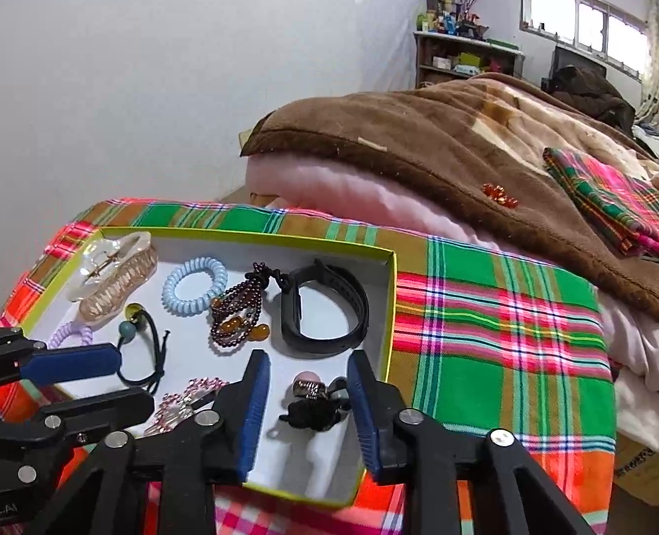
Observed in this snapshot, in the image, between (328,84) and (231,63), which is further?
(328,84)

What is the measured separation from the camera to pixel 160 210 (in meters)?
0.298

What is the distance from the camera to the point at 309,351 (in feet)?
0.562

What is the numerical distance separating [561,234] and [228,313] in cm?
37.4

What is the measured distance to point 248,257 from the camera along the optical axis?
0.727ft

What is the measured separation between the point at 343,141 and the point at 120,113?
0.739m

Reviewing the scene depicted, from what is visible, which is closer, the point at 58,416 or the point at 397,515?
the point at 58,416

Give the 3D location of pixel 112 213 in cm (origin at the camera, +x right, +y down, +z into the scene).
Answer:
(-27.2, -7.2, 31.2)

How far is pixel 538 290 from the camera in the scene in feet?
0.665

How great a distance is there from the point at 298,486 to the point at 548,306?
21.2cm

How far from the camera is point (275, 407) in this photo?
152 millimetres

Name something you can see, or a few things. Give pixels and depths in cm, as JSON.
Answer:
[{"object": "pink ball", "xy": [307, 377], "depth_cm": 15.2}]

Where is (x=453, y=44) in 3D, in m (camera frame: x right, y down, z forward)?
(0.884, -1.531, 1.561)

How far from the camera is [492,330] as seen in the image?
0.181m

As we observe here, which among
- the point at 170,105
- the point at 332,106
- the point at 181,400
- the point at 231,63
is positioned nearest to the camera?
the point at 181,400

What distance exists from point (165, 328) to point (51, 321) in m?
0.130

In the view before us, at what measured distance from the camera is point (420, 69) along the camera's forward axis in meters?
1.754

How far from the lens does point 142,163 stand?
788 mm
